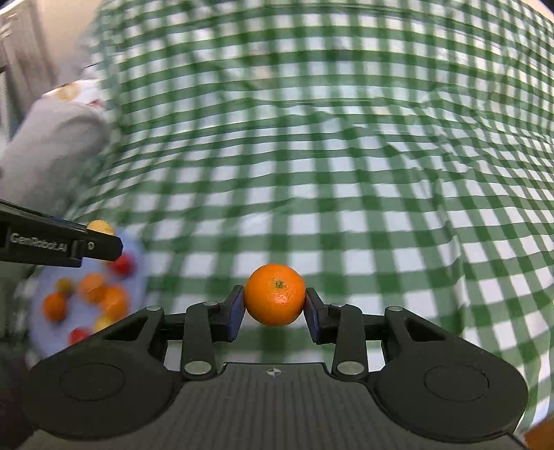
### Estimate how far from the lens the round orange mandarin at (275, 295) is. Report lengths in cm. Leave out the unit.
12.2

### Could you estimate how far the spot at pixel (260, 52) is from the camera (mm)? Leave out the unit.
461

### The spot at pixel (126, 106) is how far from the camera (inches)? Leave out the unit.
19.7

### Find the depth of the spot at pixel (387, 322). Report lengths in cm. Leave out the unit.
8.4

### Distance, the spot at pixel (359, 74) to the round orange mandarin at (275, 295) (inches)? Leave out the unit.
21.2

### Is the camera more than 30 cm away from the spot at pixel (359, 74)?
Yes

